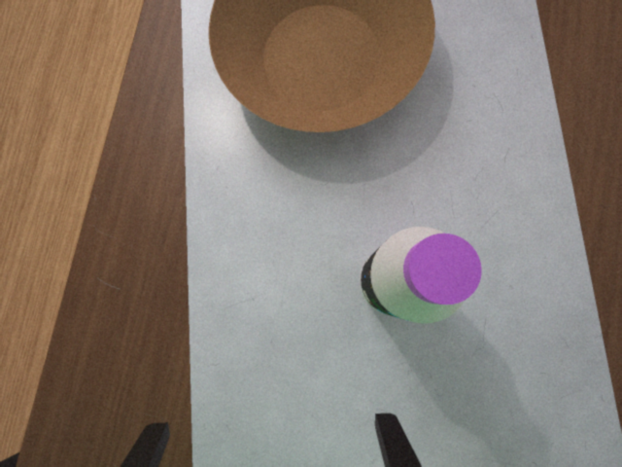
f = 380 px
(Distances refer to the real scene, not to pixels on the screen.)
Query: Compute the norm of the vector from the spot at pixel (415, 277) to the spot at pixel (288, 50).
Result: 0.241 meters.
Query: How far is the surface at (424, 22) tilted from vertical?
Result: 38°.
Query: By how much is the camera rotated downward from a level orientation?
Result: 80°.
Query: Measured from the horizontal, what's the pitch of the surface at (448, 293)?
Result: 0°.
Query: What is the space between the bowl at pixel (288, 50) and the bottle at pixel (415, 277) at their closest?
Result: 0.083 meters.
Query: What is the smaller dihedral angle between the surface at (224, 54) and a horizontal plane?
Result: 49°.
